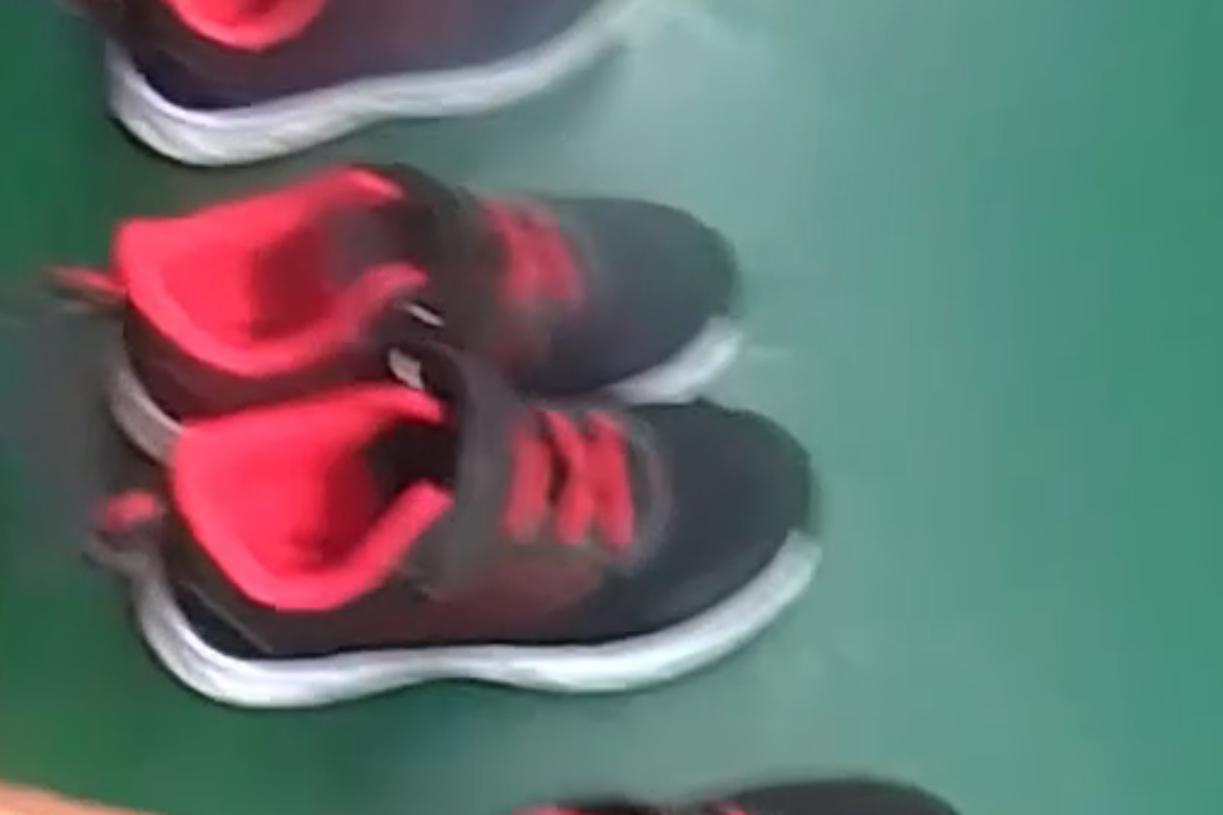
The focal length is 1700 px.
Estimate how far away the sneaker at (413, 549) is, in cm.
47.3
